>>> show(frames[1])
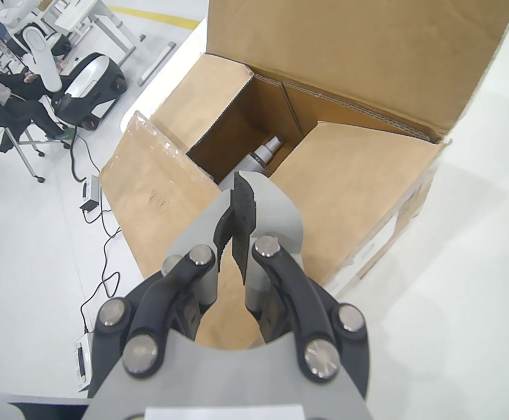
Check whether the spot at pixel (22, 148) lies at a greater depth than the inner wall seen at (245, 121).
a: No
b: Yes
b: Yes
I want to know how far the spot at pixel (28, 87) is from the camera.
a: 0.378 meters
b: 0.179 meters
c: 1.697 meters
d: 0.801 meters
c: 1.697 meters
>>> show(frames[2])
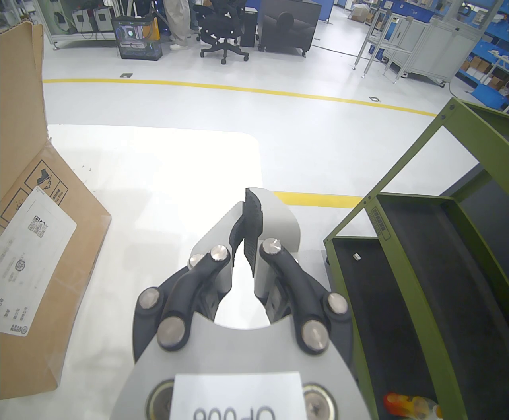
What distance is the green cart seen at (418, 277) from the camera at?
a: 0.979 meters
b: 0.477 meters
b: 0.477 meters
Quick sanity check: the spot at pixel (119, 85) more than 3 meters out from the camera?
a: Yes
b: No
b: No
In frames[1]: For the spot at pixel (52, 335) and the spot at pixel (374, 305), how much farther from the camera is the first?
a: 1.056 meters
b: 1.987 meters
a: 1.056 meters
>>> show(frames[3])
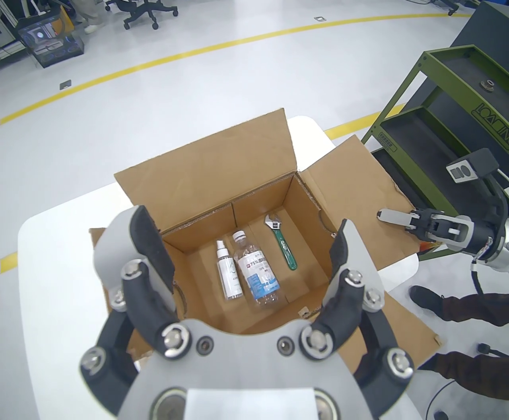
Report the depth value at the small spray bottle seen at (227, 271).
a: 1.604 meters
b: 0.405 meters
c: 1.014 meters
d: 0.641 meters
b: 0.405 meters
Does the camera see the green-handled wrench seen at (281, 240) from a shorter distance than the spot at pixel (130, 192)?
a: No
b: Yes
a: No
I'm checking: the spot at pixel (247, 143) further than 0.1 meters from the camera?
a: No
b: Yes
b: Yes
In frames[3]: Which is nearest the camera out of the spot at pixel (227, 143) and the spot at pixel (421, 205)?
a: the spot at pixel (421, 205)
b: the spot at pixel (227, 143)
b: the spot at pixel (227, 143)
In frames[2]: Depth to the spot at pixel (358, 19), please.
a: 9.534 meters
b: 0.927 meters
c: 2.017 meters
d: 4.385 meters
d: 4.385 meters
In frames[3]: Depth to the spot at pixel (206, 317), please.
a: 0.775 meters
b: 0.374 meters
b: 0.374 meters
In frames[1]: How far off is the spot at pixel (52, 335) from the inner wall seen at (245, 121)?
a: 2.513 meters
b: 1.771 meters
b: 1.771 meters
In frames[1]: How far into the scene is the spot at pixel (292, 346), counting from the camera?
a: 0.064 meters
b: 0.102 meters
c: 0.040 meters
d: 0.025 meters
a: 0.064 meters
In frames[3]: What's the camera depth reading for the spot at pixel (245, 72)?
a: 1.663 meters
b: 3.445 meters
a: 1.663 meters
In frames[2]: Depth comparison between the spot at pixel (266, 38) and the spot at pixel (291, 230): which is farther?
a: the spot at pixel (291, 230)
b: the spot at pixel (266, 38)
b: the spot at pixel (266, 38)
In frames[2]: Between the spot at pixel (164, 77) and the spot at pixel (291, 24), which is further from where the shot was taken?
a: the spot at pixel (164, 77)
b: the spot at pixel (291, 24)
b: the spot at pixel (291, 24)
